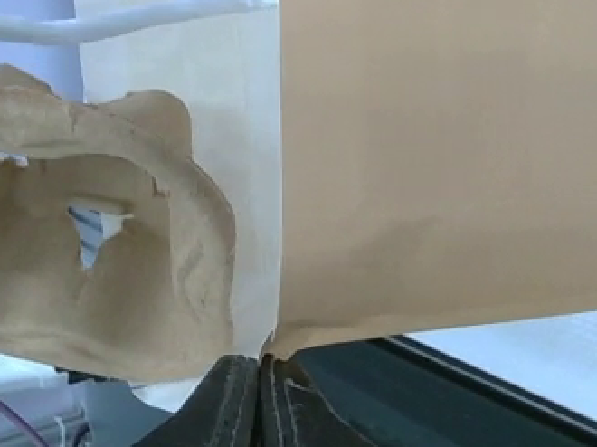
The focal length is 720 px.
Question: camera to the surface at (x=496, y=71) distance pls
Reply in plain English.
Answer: That's 8.0 inches.

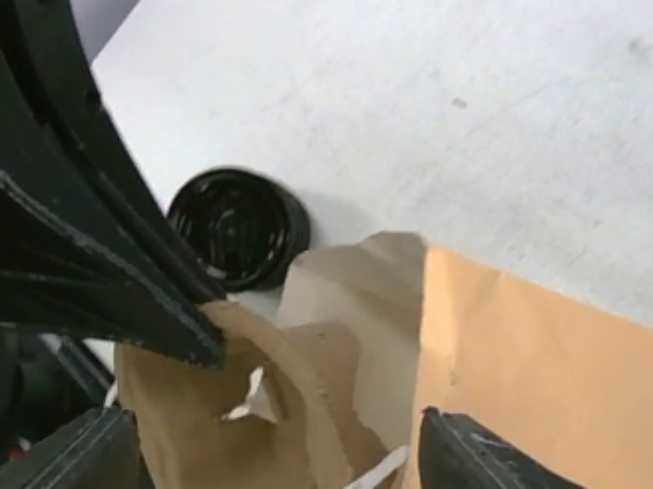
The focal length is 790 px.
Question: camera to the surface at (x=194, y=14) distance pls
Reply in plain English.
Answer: That's 30.8 inches.

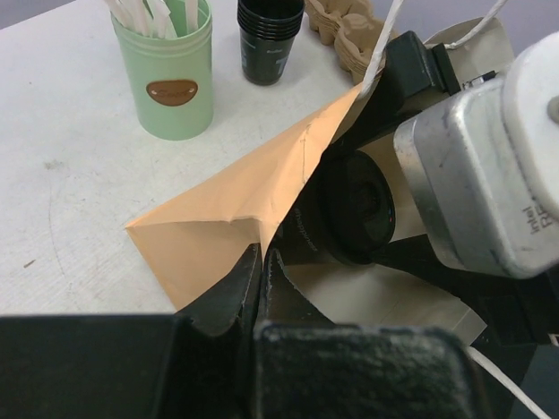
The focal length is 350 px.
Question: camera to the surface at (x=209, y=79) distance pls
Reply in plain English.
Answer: That's 17.1 inches.

